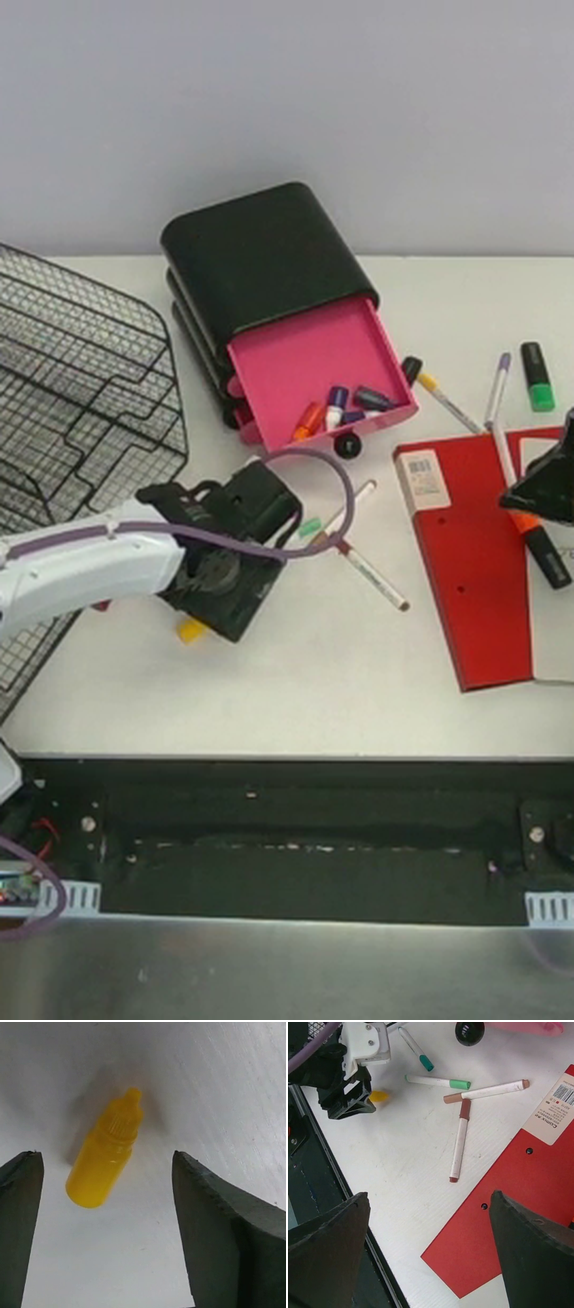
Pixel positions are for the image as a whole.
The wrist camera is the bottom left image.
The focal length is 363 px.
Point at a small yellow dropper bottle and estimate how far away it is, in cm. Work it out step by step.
Pixel: (110, 1136)
Opposite edges: (85, 1136), (130, 1157)
Size in pixels = sqrt((130 - 85)^2 + (1157 - 1136)^2) = 50 px
Actual size: about 2.0 cm
Distance from the camera = focal length * actual size / size in pixels = 363 * 2.0 / 50 = 14.5 cm
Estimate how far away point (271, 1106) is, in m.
0.141
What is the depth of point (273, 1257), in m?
0.055
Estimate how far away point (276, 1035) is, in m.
0.126
